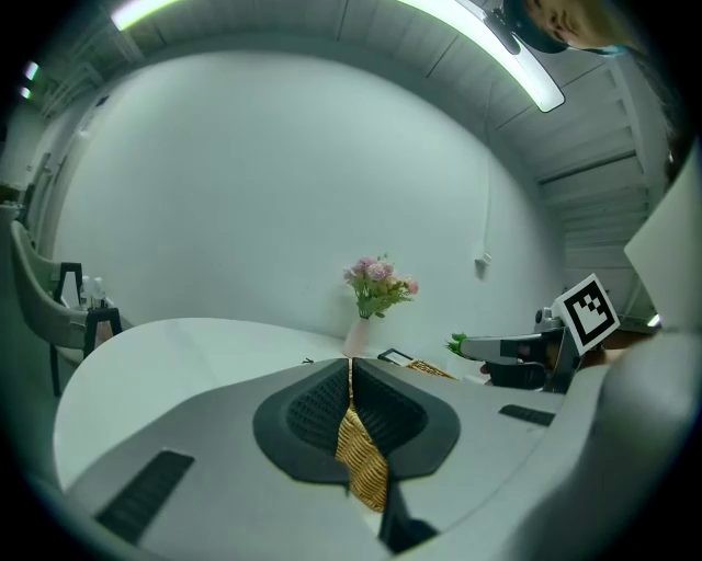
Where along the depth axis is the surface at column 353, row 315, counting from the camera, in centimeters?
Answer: roughly 63.0 centimeters
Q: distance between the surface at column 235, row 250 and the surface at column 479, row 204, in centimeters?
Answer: roughly 125.1 centimeters
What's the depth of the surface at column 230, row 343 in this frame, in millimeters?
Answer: roughly 306 millimeters
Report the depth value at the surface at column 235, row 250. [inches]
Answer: roughly 20.7 inches
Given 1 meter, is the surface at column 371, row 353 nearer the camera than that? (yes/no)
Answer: yes
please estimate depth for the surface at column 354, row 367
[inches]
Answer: roughly 3.9 inches
